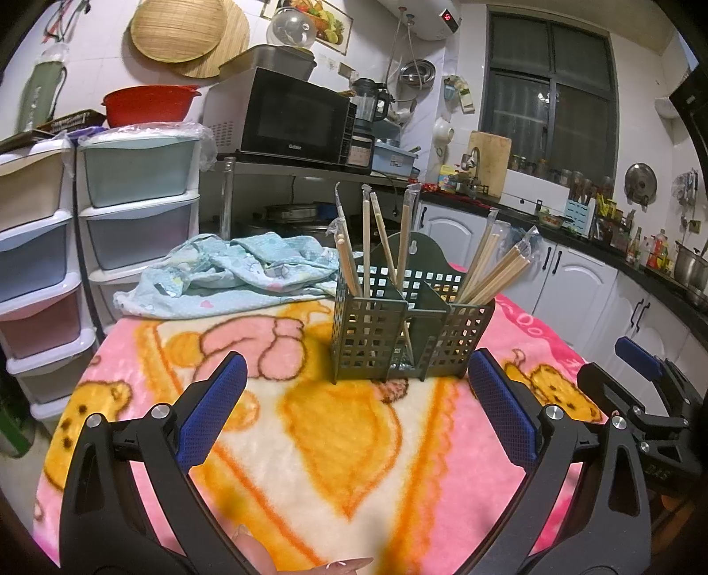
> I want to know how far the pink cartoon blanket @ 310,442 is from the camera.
The distance between the camera and the pink cartoon blanket @ 310,442 comes out to 21.1 cm.
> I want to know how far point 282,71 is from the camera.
The distance between the camera and point 282,71 comes out to 61.3 cm.
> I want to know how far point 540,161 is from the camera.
The distance between the camera and point 540,161 comes out to 150.0 cm.
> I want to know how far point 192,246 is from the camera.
The distance between the camera and point 192,246 comes out to 53.9 cm.
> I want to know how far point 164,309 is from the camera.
The distance between the camera and point 164,309 comes out to 33.0 cm.
